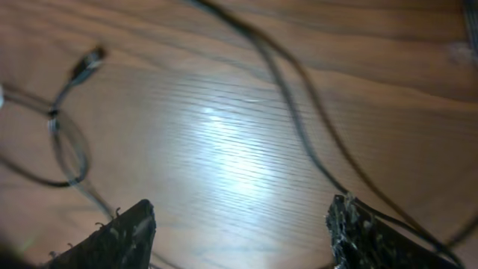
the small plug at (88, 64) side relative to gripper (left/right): left
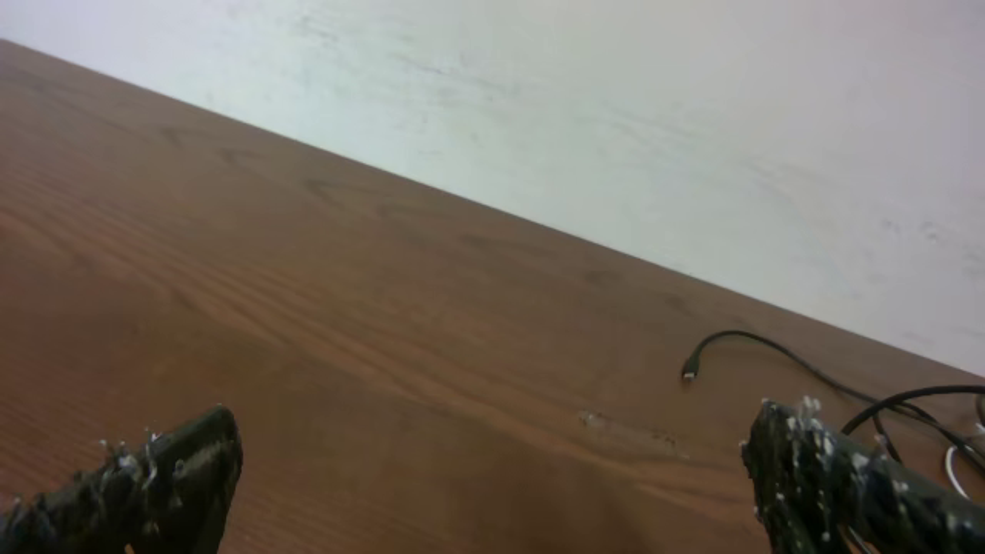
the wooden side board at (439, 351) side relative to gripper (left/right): left
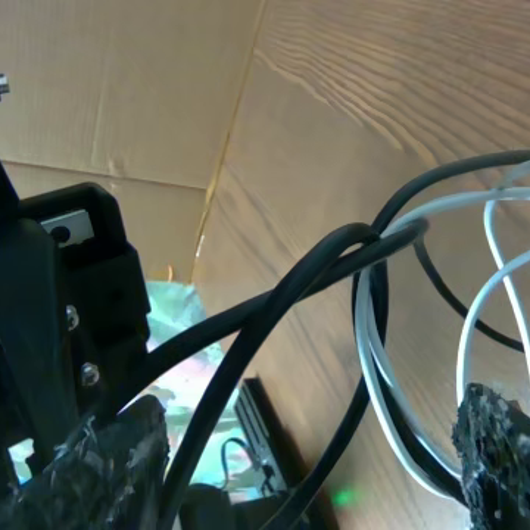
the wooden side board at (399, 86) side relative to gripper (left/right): right
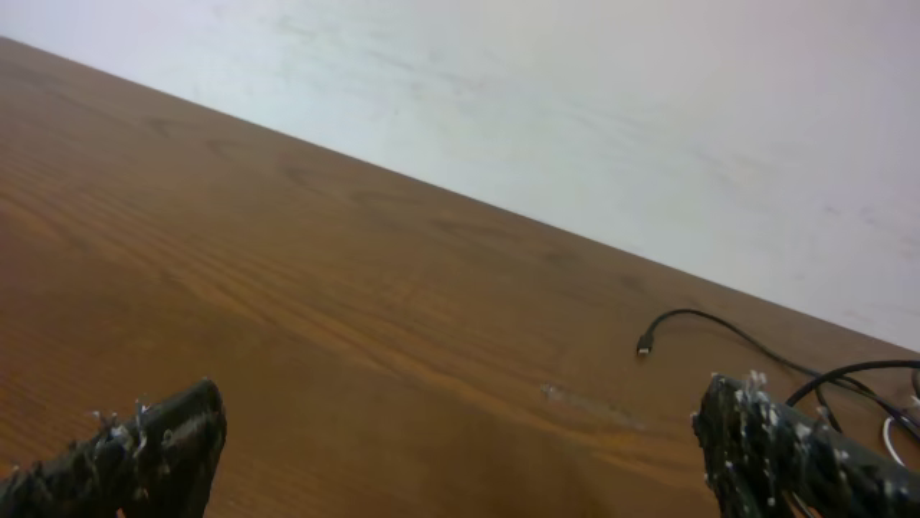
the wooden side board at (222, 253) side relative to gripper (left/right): left
